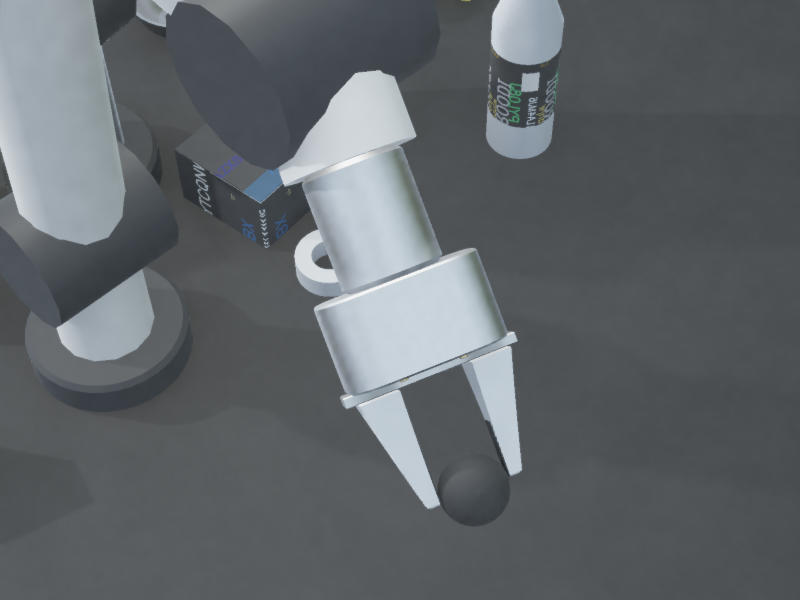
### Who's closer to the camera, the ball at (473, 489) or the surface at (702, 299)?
The ball at (473, 489).

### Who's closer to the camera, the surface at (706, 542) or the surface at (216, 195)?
The surface at (706, 542).

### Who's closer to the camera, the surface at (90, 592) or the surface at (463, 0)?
The surface at (90, 592).

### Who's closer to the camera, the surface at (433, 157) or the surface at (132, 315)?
The surface at (132, 315).

